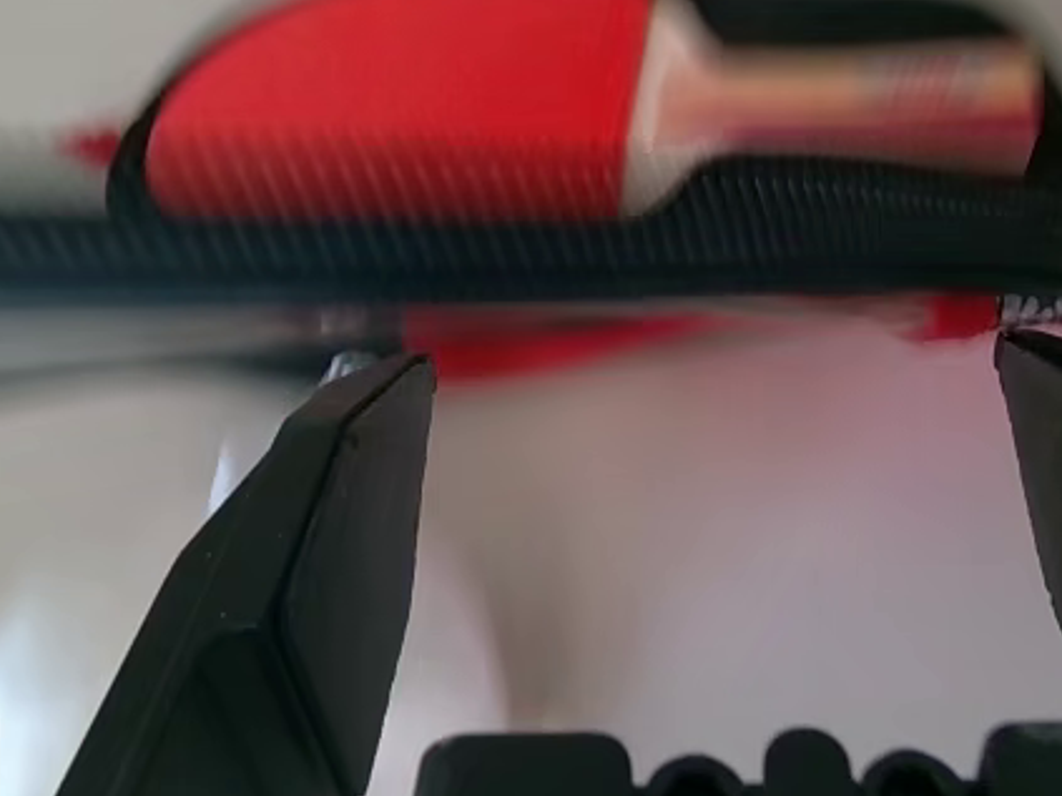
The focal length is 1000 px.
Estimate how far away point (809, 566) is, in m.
0.211
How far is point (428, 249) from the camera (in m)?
0.119
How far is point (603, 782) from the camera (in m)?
0.062
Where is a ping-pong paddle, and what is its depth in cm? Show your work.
Position in the image: (528, 86)
Edges: (174, 87), (1040, 87)
Size in the image = 1040 − 174 = 866 px
True size ≈ 25.2 cm
Depth = focal length × true size / size in the image = 1000 × 25.2 / 866 = 29.1 cm
